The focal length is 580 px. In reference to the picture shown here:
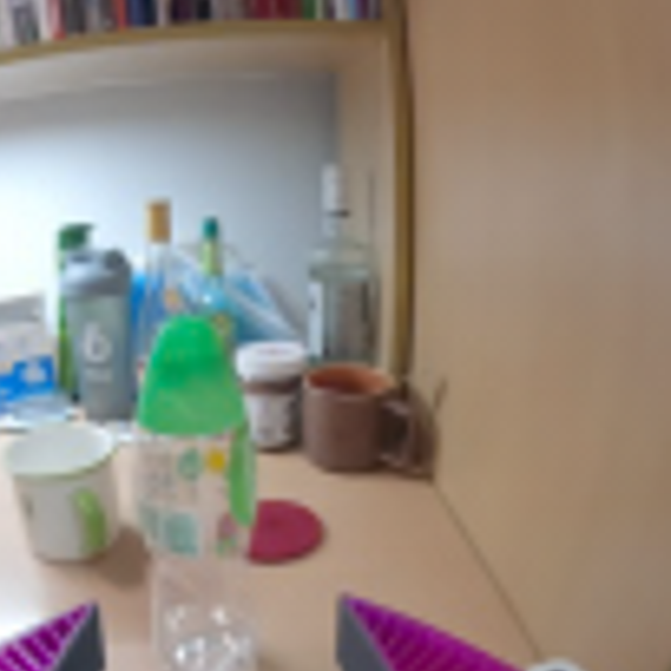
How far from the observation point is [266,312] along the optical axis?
2.414 feet

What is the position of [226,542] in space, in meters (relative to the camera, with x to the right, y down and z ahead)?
(-0.052, 0.102, 0.269)

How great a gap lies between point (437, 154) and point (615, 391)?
12.64 inches

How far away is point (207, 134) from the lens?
0.885 meters

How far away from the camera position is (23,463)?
0.431 metres

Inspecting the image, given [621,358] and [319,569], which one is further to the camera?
[319,569]

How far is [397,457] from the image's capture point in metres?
0.596

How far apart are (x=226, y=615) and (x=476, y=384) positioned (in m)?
0.288

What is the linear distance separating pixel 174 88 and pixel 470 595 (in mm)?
831

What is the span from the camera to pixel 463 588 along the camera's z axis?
41.7cm

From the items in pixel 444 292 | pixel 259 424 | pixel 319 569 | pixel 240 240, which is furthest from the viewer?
pixel 240 240

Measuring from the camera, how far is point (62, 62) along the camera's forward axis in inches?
20.57

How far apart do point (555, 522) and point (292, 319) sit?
47.2 centimetres

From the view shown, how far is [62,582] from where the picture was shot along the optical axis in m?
0.388

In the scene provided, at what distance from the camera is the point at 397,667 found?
111mm

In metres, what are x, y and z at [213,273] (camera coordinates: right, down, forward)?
(-0.152, -0.081, 0.718)

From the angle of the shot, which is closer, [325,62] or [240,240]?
[325,62]

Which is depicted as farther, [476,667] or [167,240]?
[167,240]

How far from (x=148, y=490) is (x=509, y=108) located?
0.354 metres

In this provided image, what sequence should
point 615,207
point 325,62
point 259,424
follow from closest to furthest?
point 615,207, point 259,424, point 325,62

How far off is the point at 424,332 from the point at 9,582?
46.6 centimetres

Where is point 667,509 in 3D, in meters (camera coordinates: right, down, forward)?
(0.171, 0.080, 0.242)

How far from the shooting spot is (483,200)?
455 millimetres
